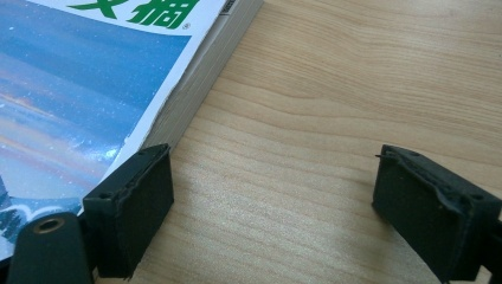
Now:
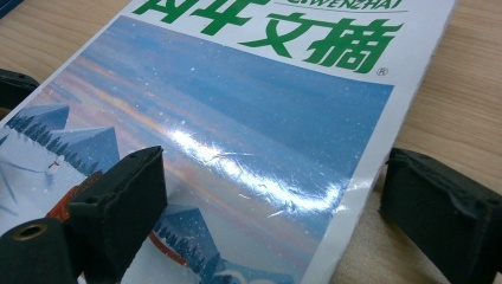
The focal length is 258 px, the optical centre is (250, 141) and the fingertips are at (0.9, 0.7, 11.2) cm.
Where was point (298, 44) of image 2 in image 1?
[125, 7]
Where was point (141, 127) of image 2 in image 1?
out of view
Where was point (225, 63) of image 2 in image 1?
[49, 23]
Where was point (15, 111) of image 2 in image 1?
out of view
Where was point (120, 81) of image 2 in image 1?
out of view
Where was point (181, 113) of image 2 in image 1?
out of view
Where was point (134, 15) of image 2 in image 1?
out of view
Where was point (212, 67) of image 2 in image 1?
[34, 27]
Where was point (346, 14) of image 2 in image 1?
out of view
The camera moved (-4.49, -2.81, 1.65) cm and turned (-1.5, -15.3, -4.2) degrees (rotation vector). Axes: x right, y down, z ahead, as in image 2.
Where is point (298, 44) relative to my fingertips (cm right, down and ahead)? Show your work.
In image 1: (125, 7)
Lens distortion: small
Without the rotation = (125, 7) rotated by (1.5, 15.3, 4.2) degrees = (210, 4)
Disparity in x = 210 - 298 = -88 px
Pixels from centre = 210 - 250 = -40 px
Depth = (focal length * move right - pixels from centre * move ahead) / disparity = (258 * (-4.49) - (-40) * 1.65) / (-88) = (-1158.42 - (-66)) / (-88) = -1092.42 / (-88) = 12.4 cm
Right of the camera = (x - centre x) * depth / focal length = (298 - 250) * 12.4 / 258 = 2.3 cm
Down from the camera = (y - centre y) * depth / focal length = (44 - 141) * 12.4 / 258 = -4.7 cm
Offset = (right, down, depth) - fingertips = (2.3, -4.7, 12.4) - (0.9, 0.7, 11.2) = (1.4, -5.4, 1.2) cm
Between the fingers? no
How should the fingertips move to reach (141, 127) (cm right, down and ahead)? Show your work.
In image 1: out of view, so can't triangulate
Depth: about 12.0 cm
Right of the camera = (x - centre x) * depth / focal length = (141 - 250) * 12.0 / 258 = -5.1 cm
Down from the camera = (y - centre y) * depth / focal length = (127 - 141) * 12.0 / 258 = -0.7 cm
Offset = (right, down, depth) - fingertips = (-5.1, -0.7, 12.0) - (0.9, 0.7, 11.2) = (-6.0, -1.4, 0.8) cm
Between the fingers? no
